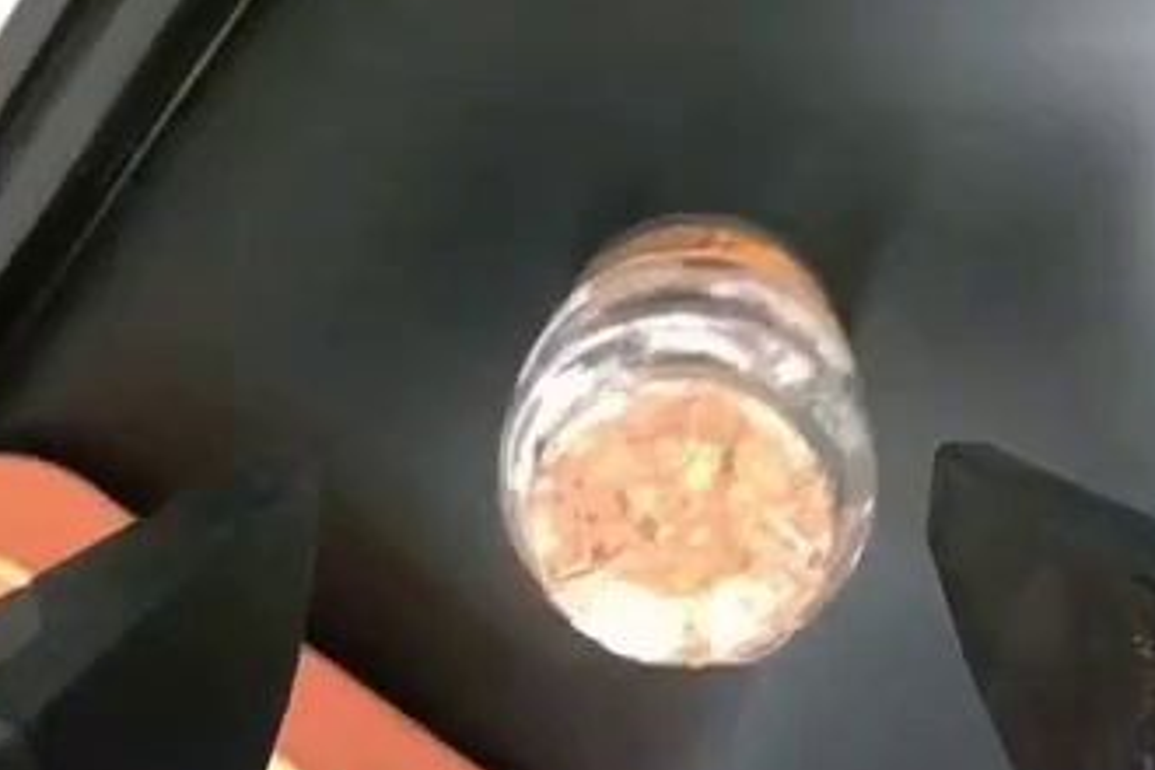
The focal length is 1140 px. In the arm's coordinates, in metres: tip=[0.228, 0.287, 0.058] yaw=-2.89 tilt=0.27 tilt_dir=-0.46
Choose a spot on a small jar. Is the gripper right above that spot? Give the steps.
Small jar: pixel (691, 439)
Going straight down, the gripper lands at: (629, 489)
Error right in the picture ≈ 0.006 m
Error up in the picture ≈ 0.006 m
Picture right, in the arm's axes = (cos(yaw), sin(yaw)) = (cos(-2.89), sin(-2.89)) = (-0.969, -0.249)
Picture up, in the arm's axes = (-sin(yaw), cos(yaw)) = (0.249, -0.969)
Move = error right · picture right + error up · picture up = 0.006 · (-0.969, -0.249) + 0.006 · (0.249, -0.969) = (-0.004, -0.007) m
Goal = tip + move = (0.228, 0.287) + (-0.004, -0.007) = (0.224, 0.280) m
Distance to move = √((-0.004)² + (-0.007)²) = 0.008 m
Lined up (within 0.02 m)? 0.008 < 0.02, so yes
